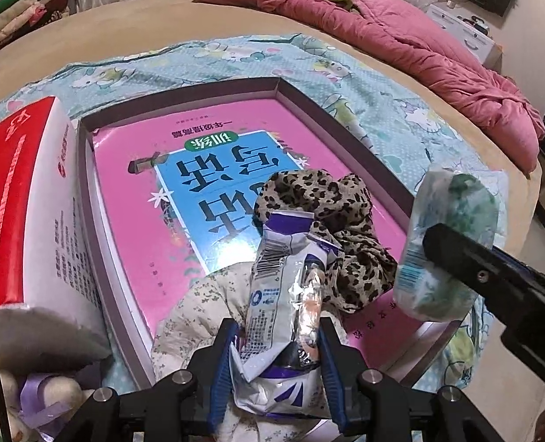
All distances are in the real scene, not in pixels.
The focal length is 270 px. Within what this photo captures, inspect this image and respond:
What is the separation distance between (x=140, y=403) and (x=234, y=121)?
25.2 cm

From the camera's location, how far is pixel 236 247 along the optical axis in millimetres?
175

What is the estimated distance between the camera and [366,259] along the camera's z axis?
0.498 feet

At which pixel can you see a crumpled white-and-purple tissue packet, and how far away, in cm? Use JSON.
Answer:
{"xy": [285, 288], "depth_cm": 11.4}

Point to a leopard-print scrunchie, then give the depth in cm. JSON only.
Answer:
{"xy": [333, 222], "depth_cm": 17.0}

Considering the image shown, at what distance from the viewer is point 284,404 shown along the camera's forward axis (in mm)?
88

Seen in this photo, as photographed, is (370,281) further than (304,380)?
Yes

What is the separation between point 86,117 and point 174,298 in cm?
19.1

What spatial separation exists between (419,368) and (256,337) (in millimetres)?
103

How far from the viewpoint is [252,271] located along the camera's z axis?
128mm

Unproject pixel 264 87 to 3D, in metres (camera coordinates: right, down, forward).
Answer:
(-0.010, -0.158, 0.291)

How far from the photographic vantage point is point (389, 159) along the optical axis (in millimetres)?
273

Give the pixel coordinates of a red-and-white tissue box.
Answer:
(13,222)

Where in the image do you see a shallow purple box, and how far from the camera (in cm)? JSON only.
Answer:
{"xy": [344, 133], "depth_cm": 24.5}

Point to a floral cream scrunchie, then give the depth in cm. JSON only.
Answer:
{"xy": [194, 322], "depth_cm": 11.6}

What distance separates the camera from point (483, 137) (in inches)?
17.42

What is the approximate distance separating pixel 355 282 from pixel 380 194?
117 mm

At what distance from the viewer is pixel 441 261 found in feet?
0.346

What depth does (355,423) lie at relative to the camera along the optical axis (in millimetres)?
55

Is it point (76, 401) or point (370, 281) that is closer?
point (76, 401)

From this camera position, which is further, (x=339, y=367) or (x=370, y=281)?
(x=370, y=281)

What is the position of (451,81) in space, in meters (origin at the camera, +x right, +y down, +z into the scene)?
(0.426, -0.360, 0.483)
